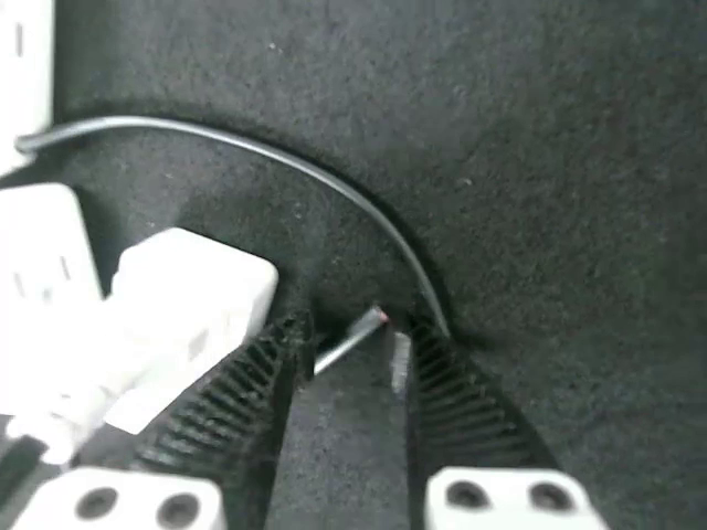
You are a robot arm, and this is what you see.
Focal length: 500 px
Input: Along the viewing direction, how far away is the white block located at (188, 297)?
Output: 10.9cm
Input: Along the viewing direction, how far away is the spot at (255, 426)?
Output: 9.2cm
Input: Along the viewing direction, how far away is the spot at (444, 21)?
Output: 9.0cm
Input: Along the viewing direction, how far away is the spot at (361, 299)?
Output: 11.4cm
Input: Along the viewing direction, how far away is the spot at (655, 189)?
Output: 9.5cm
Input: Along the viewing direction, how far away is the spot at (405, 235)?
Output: 10.7cm
